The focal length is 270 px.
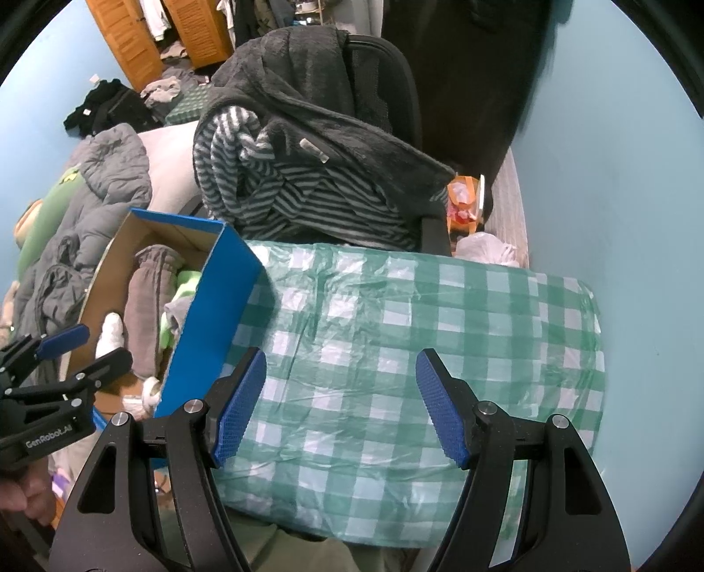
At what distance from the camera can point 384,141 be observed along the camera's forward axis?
0.387 metres

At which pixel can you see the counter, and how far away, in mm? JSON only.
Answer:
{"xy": [440, 335], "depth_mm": 317}

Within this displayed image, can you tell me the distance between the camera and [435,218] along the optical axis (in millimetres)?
473

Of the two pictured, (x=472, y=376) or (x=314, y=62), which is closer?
(x=472, y=376)

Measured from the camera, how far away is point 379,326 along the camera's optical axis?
0.330 meters

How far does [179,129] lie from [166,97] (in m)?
0.711

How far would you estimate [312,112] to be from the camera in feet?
1.283

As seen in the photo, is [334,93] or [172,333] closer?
[172,333]

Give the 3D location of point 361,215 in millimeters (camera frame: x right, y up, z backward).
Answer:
(43, 141, -537)

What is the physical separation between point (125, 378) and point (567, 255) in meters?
0.890

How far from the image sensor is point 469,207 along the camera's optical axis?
31.05 inches

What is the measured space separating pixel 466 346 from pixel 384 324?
109mm

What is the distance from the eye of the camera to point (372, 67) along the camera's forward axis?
1.130 feet

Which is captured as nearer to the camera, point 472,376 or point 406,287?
point 472,376

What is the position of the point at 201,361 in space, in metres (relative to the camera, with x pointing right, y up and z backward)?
(-0.161, -0.088, -0.278)

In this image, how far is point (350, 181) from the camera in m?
0.505

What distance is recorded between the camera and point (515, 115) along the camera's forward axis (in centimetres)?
65.7

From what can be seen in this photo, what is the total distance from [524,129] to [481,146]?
0.683 feet
